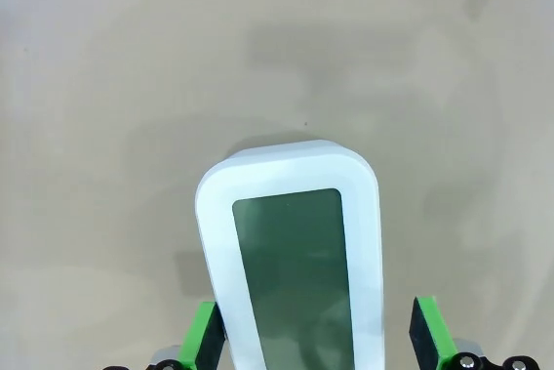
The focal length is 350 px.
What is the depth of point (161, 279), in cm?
18.4
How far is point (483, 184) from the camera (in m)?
0.18
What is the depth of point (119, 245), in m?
0.18
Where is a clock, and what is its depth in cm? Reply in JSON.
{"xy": [294, 278], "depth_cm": 13.8}
